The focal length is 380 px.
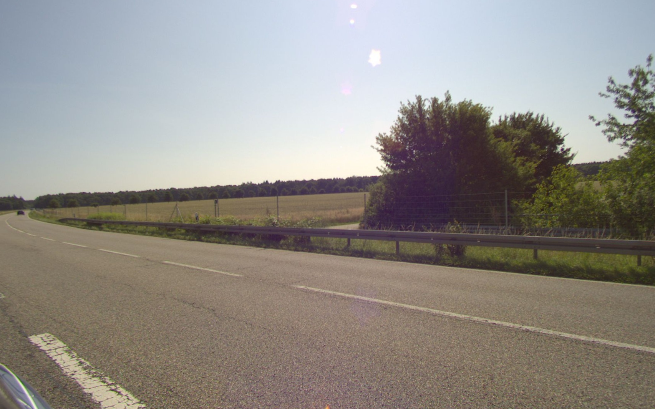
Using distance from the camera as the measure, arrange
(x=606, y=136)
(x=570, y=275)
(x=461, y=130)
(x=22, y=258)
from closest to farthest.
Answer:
(x=570, y=275)
(x=22, y=258)
(x=606, y=136)
(x=461, y=130)

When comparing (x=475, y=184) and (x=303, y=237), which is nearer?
(x=303, y=237)

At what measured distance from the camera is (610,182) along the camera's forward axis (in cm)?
1336

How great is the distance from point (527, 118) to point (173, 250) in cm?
3803

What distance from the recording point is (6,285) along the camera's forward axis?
817cm

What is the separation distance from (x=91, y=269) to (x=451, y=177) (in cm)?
1529

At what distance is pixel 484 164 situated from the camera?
62.1 ft

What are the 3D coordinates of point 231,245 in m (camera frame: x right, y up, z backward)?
(-4.17, -1.72, -16.68)

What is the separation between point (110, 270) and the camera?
33.3ft

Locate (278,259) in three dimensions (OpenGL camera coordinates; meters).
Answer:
(-1.50, -1.63, -11.77)

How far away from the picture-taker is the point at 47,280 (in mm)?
8730

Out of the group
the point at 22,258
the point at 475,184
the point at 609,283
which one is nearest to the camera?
the point at 609,283

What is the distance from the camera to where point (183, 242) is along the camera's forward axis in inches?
761

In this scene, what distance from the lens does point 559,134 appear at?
132ft

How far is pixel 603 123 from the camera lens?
15.6 m

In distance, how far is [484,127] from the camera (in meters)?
20.3

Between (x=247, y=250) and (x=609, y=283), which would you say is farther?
(x=247, y=250)

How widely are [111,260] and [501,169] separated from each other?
17.0m

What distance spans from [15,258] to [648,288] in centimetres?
1773

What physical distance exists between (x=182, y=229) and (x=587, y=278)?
62.2 feet

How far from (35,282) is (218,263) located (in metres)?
4.19

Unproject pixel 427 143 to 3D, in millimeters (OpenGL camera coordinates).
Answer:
(5122, 3040, -19550)

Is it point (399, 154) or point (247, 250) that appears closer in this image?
point (247, 250)
